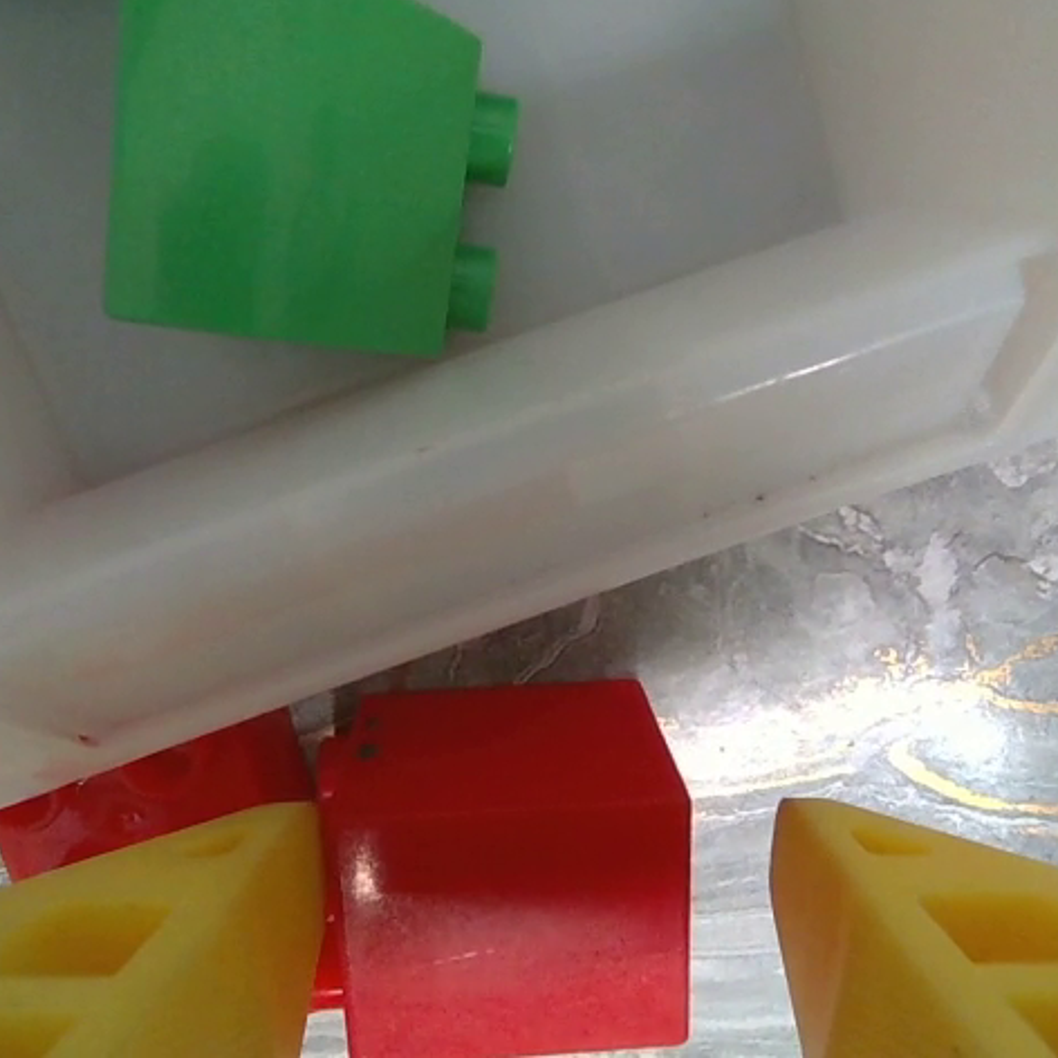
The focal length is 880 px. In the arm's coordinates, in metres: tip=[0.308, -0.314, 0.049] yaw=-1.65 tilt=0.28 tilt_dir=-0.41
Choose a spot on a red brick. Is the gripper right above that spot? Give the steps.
Red brick: pixel (505, 868)
Spot straight below the gripper: (545, 852)
Gap right in the picture ≈ -0.004 m
Gap up in the picture ≈ -0.002 m
Picture right, in the arm's axes = (cos(yaw), sin(yaw)) = (cos(-1.65), sin(-1.65)) = (-0.079, -0.997)
Picture up, in the arm's axes = (-sin(yaw), cos(yaw)) = (0.997, -0.079)
Move = gap right × picture right + gap up × picture up = -0.004 × (-0.079, -0.997) + (-0.002) × (0.997, -0.079) = (-0.002, 0.004) m
Target = tip + move = (0.308, -0.314) + (-0.002, 0.004) = (0.306, -0.310) m
Distance to move = √((-0.002)² + 0.004²) = 0.004 m
Lined up (within 0.02 m)? 0.004 < 0.02, so yes
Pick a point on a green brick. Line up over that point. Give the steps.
Green brick: pixel (288, 164)
Spot straight below the gripper: (545, 852)
Gap right in the picture ≈ -0.021 m
Gap up in the picture ≈ 0.068 m
Picture right, in the arm's axes = (cos(yaw), sin(yaw)) = (cos(-1.65), sin(-1.65)) = (-0.079, -0.997)
Picture up, in the arm's axes = (-sin(yaw), cos(yaw)) = (0.997, -0.079)
Move = gap right × picture right + gap up × picture up = -0.021 × (-0.079, -0.997) + 0.068 × (0.997, -0.079) = (0.069, 0.016) m
Target = tip + move = (0.308, -0.314) + (0.069, 0.016) = (0.377, -0.298) m
Distance to move = √(0.069² + 0.016²) = 0.071 m
Already lined up (within 0.02 m)? 0.071 ≥ 0.02, so no
